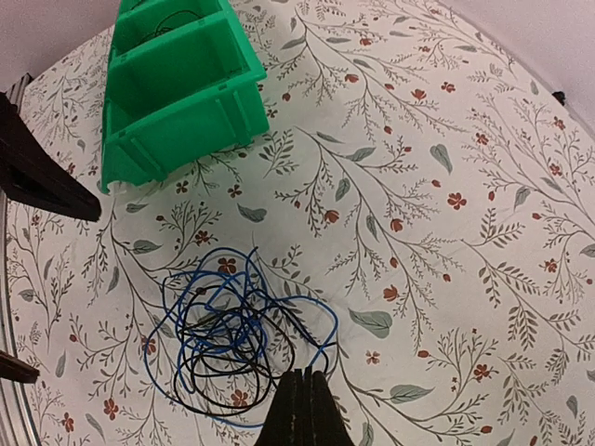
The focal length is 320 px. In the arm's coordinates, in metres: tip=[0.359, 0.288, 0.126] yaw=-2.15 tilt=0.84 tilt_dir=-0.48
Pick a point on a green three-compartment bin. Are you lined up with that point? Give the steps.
Green three-compartment bin: pixel (184, 69)
Spot straight below the gripper: (322, 362)
Gap right in the picture ≈ -0.132 m
Gap up in the picture ≈ 0.283 m
Picture right, in the arm's axes = (cos(yaw), sin(yaw)) = (cos(-2.15), sin(-2.15)) = (-0.547, -0.837)
Picture up, in the arm's axes = (-sin(yaw), cos(yaw)) = (0.837, -0.547)
Move = gap right × picture right + gap up × picture up = -0.132 × (-0.547, -0.837) + 0.283 × (0.837, -0.547) = (0.309, -0.044) m
Target = tip + move = (0.359, 0.288) + (0.309, -0.044) = (0.668, 0.244) m
Length of the move = √(0.309² + (-0.044)²) = 0.312 m
Lined up (within 0.02 m)? 0.312 ≥ 0.02, so no
